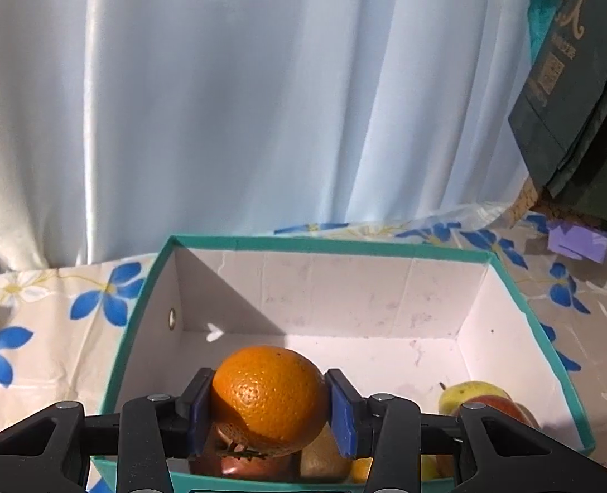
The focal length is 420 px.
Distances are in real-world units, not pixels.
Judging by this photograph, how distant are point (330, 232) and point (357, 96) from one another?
0.607 ft

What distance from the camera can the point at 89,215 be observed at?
0.42 m

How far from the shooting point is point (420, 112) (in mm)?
510

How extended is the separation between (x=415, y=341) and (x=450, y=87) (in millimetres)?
328

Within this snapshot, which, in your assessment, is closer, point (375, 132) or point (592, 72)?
point (592, 72)

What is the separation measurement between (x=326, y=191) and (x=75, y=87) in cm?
33.4

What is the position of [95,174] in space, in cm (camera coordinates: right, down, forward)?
(-21.4, -7.9, 39.1)

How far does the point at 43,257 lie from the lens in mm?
428

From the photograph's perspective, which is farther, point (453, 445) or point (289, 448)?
point (289, 448)

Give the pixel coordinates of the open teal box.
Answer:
(504, 342)

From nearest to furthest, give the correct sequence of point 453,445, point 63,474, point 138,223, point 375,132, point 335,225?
point 63,474 → point 453,445 → point 138,223 → point 375,132 → point 335,225

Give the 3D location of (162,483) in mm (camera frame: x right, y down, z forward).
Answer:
(-24, 41, 60)

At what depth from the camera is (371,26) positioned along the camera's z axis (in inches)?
17.21

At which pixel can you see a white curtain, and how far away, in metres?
(183, 77), 0.390 metres

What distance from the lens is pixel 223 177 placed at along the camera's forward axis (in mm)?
485

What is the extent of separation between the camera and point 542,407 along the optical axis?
0.816 ft

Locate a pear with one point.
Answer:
(468,394)

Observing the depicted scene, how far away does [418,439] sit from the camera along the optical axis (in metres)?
0.08

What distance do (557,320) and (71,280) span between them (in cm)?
58.5

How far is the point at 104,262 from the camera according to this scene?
461 mm
